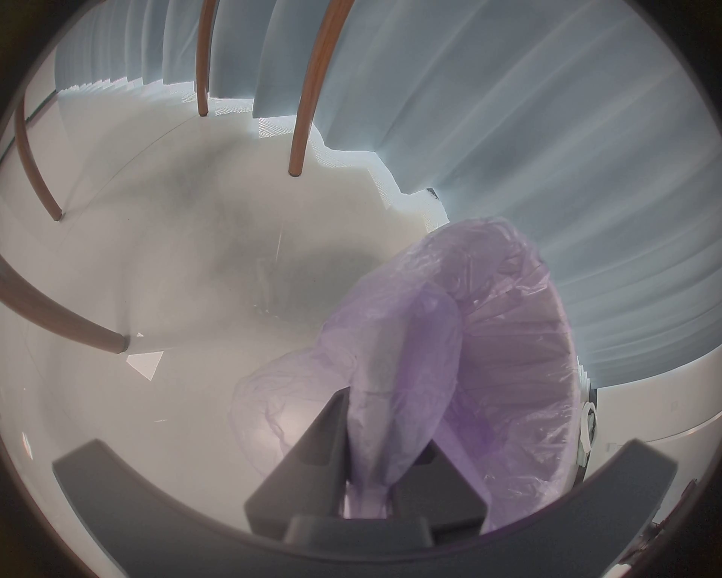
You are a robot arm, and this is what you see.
* **the surface at (320,128) distance from viewpoint:** 36.2 cm
* **camera range to the surface at (207,218):** 25.9 cm
* **line length the surface at (320,128) to the surface at (235,181):** 22.9 cm
